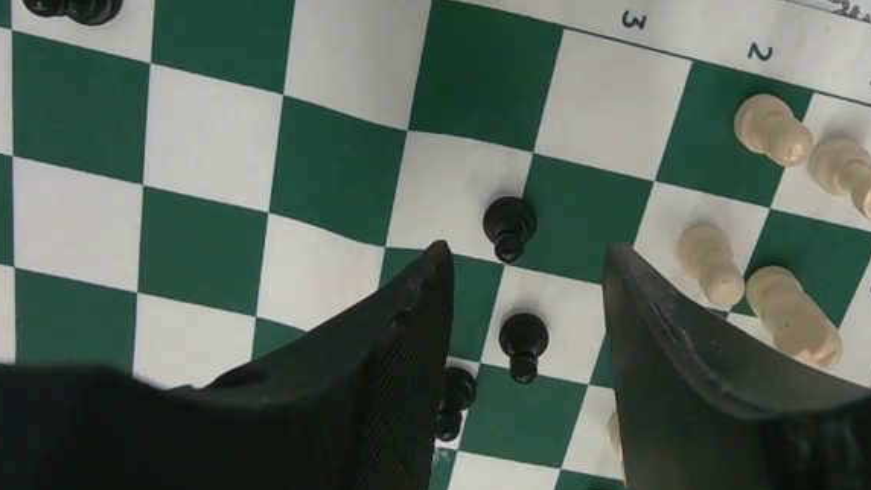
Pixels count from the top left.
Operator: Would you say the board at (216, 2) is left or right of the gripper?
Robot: That's left.
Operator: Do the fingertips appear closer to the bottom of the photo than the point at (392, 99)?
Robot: Yes.
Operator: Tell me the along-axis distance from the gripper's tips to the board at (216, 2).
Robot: 6.7 cm more.
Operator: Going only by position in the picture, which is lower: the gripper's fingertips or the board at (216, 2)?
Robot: The gripper's fingertips are lower in the picture.
